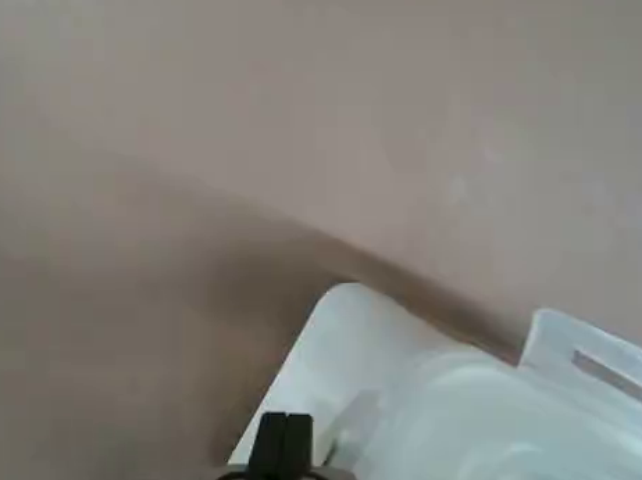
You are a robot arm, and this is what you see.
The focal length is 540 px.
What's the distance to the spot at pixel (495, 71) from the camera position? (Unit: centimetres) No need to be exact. Close to 25 centimetres.
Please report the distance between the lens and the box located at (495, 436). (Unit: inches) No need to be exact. 6 inches from the camera.
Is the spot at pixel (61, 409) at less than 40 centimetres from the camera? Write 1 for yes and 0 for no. 1
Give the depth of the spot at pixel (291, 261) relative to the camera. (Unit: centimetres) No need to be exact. Close to 25 centimetres.
